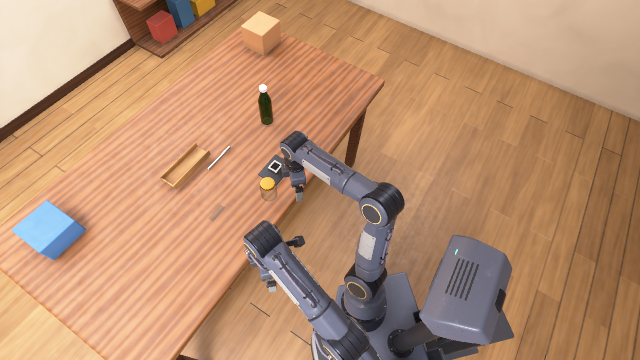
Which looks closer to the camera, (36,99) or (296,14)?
(36,99)

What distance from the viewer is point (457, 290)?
61.2 cm

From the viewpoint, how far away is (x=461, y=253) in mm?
655

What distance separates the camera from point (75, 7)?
2541 mm

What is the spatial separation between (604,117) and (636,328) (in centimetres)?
166.8

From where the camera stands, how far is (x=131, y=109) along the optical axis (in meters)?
2.742

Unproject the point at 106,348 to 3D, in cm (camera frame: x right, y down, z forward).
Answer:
(-71.6, 56.5, 119.9)

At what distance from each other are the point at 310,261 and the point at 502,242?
1.248 m

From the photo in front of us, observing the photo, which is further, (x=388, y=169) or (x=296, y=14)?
(x=296, y=14)

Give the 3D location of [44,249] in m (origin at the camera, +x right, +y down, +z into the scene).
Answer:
(-0.982, 0.248, 1.274)

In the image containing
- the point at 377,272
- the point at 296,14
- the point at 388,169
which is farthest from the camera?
the point at 296,14

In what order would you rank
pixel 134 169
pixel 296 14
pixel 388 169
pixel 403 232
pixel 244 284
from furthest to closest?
pixel 296 14, pixel 388 169, pixel 403 232, pixel 244 284, pixel 134 169

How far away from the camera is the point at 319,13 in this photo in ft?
11.262

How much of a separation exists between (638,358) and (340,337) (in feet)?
7.190

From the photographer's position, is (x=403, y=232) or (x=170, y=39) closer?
(x=403, y=232)

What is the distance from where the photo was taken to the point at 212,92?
5.897ft

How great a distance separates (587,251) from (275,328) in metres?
2.030

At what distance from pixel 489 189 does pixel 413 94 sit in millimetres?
979

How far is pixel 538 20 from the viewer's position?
108.66 inches

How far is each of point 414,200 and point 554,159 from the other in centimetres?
116.4

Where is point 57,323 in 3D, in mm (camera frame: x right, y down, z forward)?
(-1440, 787, 1962)

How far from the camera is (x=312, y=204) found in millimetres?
2395

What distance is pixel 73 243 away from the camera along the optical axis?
137.6 centimetres
